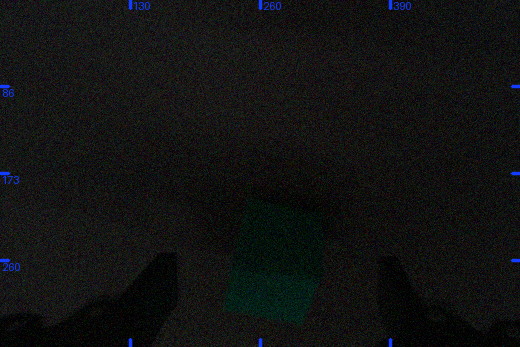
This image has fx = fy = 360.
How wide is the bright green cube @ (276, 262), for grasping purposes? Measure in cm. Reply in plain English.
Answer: Somewhere near 3.3 cm.
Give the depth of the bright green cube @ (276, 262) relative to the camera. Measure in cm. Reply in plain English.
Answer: It's roughly 13.4 cm from the lens.
